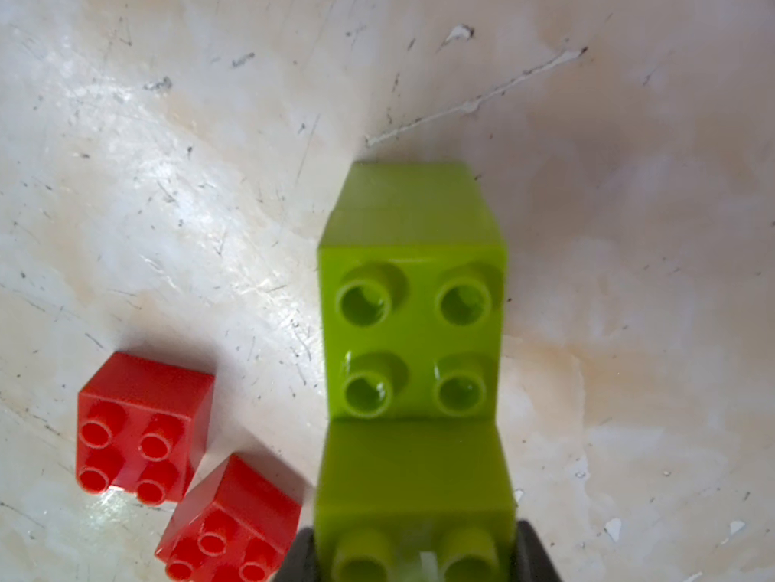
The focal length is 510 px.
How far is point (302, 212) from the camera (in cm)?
14.1
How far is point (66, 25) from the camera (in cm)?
12.4
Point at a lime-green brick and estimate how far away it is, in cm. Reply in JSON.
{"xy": [411, 251], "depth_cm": 8.5}
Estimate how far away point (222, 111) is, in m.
0.13
